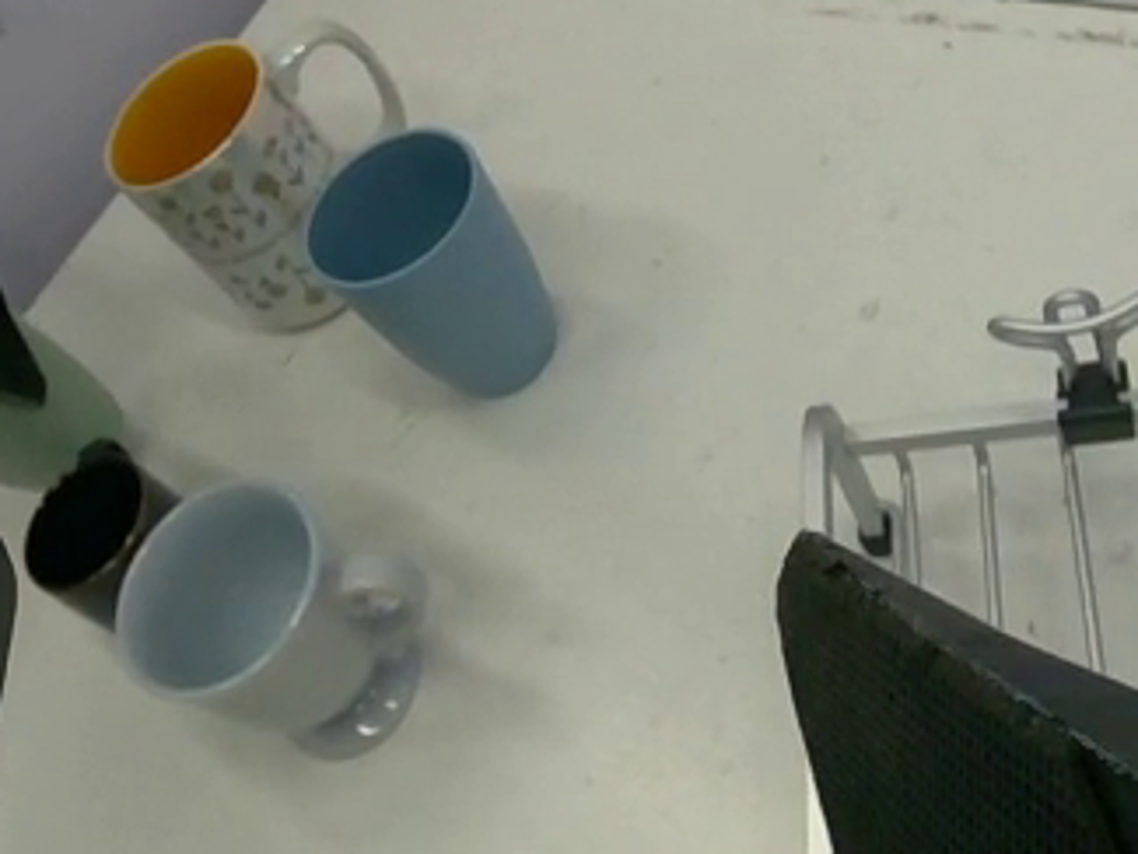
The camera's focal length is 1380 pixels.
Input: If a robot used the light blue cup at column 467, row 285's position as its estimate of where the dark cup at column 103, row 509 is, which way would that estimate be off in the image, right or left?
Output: right
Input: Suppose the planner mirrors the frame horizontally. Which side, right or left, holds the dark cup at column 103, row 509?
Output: right
